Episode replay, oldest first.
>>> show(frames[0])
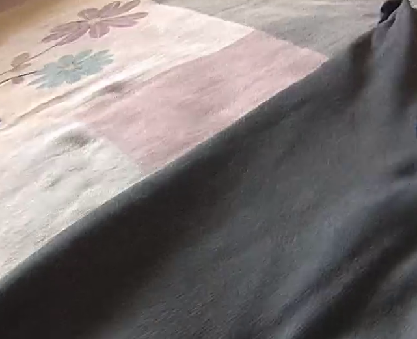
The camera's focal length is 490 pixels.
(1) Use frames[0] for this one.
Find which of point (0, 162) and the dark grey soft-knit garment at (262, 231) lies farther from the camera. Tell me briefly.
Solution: Point (0, 162).
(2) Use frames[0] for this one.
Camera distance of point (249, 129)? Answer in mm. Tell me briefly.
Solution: Around 252 millimetres.
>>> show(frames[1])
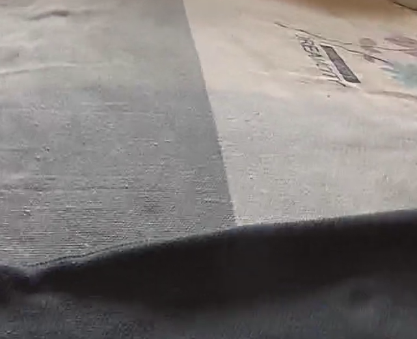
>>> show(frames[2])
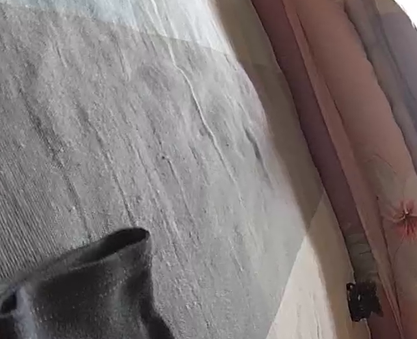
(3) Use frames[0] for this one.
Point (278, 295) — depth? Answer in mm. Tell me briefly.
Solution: Depth: 177 millimetres.
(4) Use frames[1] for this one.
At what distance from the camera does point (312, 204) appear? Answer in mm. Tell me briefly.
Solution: Approximately 239 millimetres.
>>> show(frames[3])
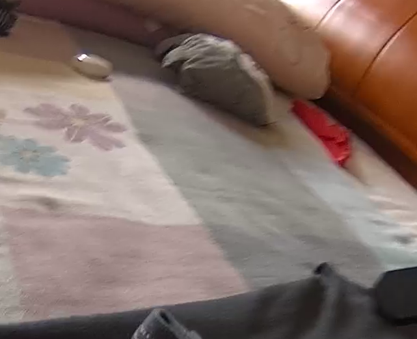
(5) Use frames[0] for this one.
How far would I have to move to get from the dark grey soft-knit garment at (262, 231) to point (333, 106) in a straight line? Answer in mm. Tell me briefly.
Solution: approx 105 millimetres
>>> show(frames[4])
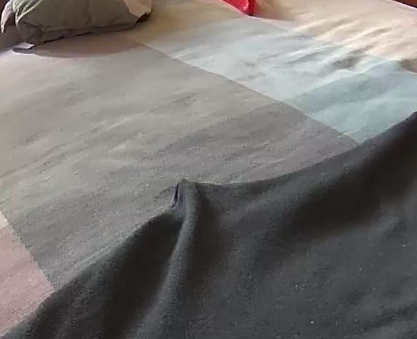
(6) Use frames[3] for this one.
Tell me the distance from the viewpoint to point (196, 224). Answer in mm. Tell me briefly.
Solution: Its depth is about 408 millimetres.
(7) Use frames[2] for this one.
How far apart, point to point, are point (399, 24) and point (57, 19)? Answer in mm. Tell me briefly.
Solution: It comes to 866 millimetres.
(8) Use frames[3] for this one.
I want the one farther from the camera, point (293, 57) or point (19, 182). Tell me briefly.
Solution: The farther one is point (293, 57).
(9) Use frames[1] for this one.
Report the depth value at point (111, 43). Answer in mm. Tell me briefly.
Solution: About 377 millimetres.
